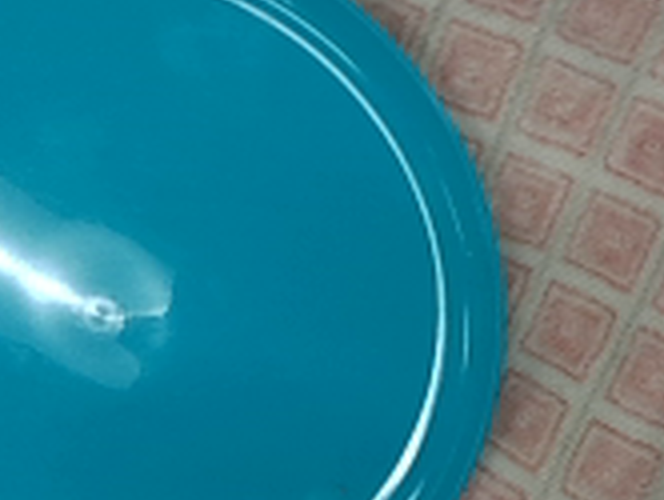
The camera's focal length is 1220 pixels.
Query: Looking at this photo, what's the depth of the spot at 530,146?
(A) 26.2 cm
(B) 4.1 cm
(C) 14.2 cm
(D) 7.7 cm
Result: A
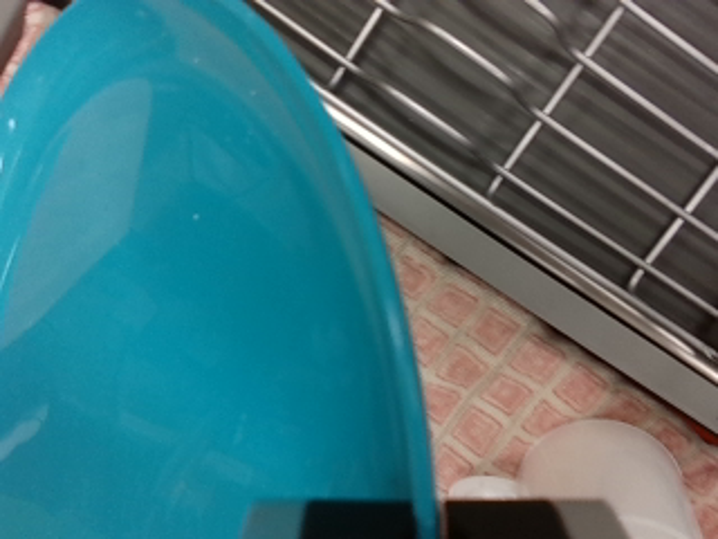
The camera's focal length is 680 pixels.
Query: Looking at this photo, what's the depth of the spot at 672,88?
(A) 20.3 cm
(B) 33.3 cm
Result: B
